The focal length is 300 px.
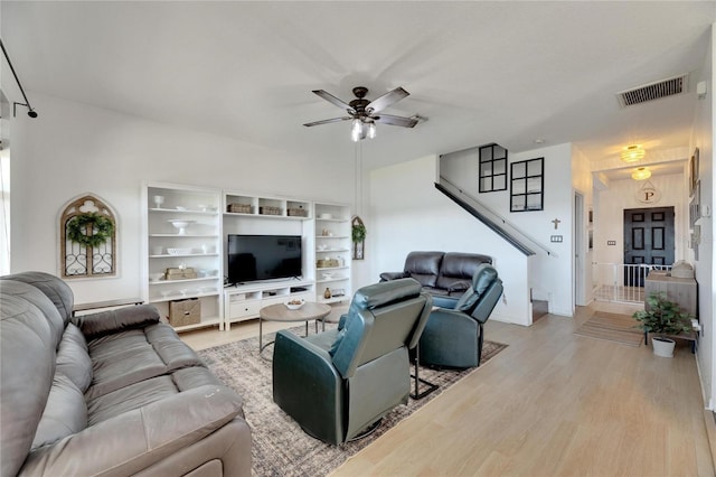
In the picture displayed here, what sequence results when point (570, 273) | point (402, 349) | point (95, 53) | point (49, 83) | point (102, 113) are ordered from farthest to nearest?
point (570, 273), point (102, 113), point (49, 83), point (95, 53), point (402, 349)

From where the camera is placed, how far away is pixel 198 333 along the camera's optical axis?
13.6 ft

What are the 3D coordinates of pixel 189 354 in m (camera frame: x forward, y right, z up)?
(2.13, -1.18, -0.81)

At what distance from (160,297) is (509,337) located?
4512mm

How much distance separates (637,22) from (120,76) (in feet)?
14.2

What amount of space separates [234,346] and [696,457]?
3.90 m

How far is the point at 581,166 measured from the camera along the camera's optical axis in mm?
5395

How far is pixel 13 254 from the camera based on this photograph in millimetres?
3061

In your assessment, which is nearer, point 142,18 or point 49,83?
point 142,18

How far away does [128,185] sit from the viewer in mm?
3783

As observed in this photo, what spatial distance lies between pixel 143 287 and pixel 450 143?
4.87m

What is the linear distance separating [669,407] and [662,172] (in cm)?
667

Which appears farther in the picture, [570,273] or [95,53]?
[570,273]

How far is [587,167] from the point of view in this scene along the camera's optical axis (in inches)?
229

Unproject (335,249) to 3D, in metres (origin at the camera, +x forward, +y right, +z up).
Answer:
(5.82, -0.44, -0.20)

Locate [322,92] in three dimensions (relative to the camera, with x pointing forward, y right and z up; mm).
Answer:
(2670, -309, 1282)

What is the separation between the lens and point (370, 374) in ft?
6.22

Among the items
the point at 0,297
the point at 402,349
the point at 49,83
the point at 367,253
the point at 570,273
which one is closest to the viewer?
the point at 0,297

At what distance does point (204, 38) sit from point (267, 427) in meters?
2.91

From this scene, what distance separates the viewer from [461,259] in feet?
16.2

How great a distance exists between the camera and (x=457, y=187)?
21.7 ft

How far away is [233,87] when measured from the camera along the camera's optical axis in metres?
3.11
